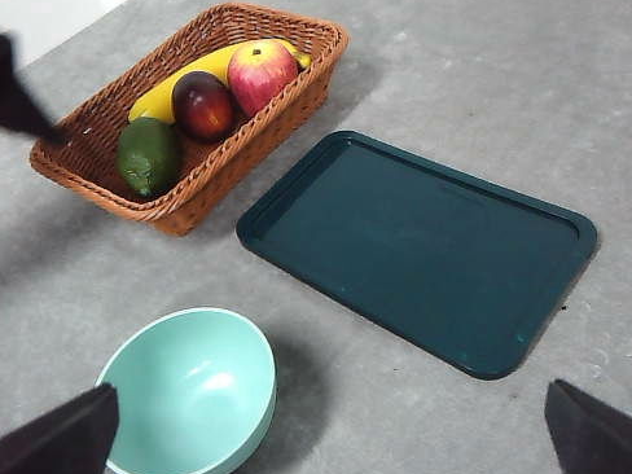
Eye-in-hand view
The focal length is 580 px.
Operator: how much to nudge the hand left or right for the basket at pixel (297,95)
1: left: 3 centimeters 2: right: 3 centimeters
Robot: 1
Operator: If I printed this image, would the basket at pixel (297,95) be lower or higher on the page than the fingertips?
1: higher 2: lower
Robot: 1
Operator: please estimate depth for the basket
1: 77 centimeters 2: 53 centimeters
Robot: 2
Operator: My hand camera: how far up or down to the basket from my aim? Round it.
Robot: Up: 2 centimeters.
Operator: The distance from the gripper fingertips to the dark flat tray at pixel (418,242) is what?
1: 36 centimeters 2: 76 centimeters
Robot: 1
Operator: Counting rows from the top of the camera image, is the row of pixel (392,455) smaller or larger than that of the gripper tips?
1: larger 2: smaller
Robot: 1
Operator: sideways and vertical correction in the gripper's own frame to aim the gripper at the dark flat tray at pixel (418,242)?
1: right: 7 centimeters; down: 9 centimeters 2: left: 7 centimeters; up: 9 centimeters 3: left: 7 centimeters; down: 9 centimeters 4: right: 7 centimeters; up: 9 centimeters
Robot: 1
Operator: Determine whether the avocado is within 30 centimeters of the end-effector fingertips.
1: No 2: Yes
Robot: 1
